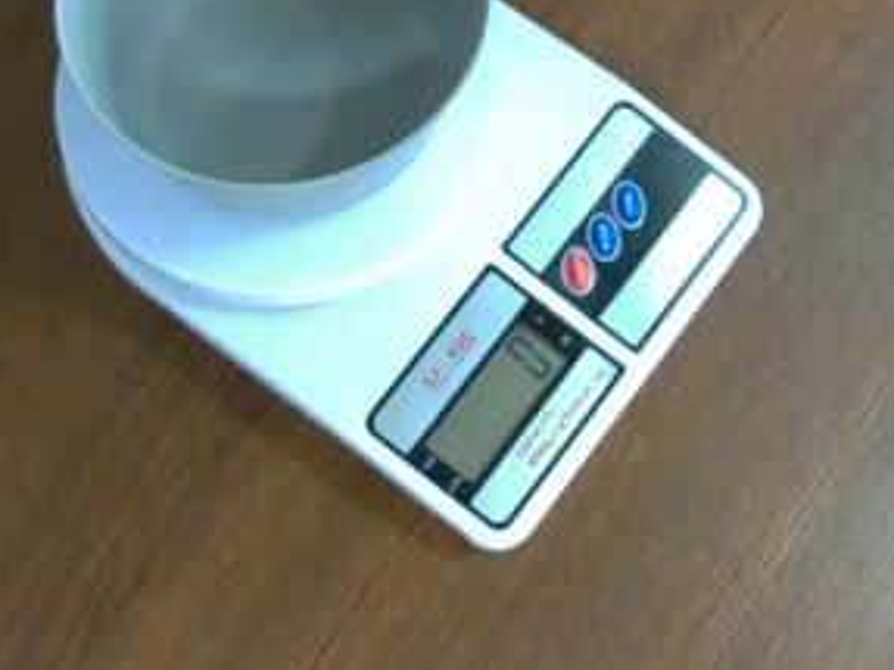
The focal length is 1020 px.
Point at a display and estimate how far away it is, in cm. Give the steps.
Location: (503, 394)
Endpoints: (448, 466), (544, 339)
Span in pixels = sqrt((544 - 448)**2 + (466 - 339)**2) = 159 px
Real span ~ 5.2 cm
Distance = focal length * real span / span in pixels = 1020 * 5.2 / 159 = 33.4 cm
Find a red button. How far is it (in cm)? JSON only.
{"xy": [580, 269], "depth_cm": 32.9}
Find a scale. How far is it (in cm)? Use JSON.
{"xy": [456, 316], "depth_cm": 32.4}
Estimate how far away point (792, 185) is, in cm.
35.3
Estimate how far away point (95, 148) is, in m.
0.321
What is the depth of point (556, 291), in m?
0.327
